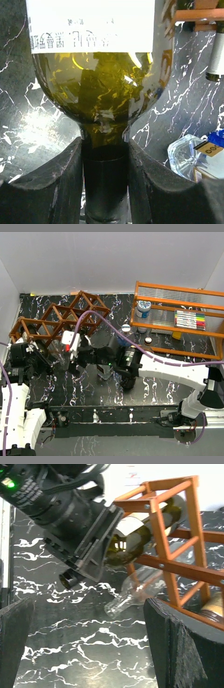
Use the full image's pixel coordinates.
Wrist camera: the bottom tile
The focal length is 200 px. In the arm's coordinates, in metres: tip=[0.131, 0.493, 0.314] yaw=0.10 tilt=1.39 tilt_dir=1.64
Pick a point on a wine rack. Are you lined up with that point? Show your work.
Wine rack: pixel (181, 569)
Where the gripper would land if it went straight down: (67, 658)
Gap right in the picture ≈ 0.158 m
Gap up in the picture ≈ 0.107 m
Picture right, in the arm's axes = (cos(yaw), sin(yaw)) = (cos(0.10), sin(0.10)) = (0.995, 0.100)
Picture up, in the arm's axes = (-sin(yaw), cos(yaw)) = (-0.100, 0.995)
Move = gap right * picture right + gap up * picture up = 0.158 * (0.995, 0.100) + 0.107 * (-0.100, 0.995) = (0.147, 0.122) m
Target = tip + move = (0.131, 0.493) + (0.147, 0.122) = (0.278, 0.615) m
Distance to move = sqrt(0.147^2 + 0.122^2) = 0.191 m
Lined up (within 0.02 m)? 0.191 >= 0.02, so no
